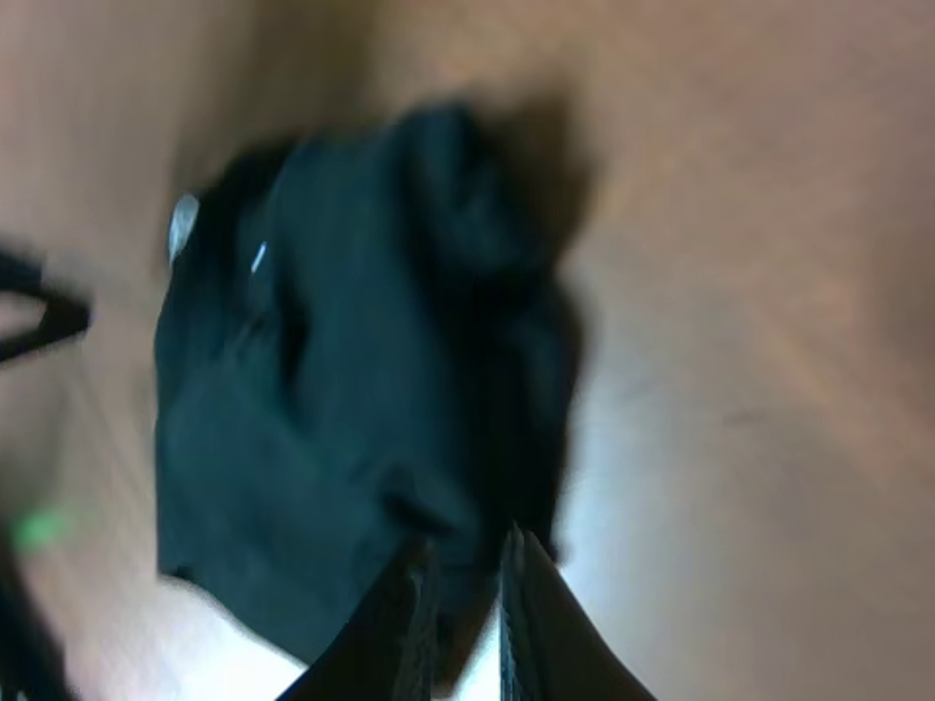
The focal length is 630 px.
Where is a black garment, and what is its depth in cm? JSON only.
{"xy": [367, 353], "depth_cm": 21.9}
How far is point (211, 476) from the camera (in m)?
0.259
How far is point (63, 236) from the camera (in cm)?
35.2
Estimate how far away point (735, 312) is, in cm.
22.6
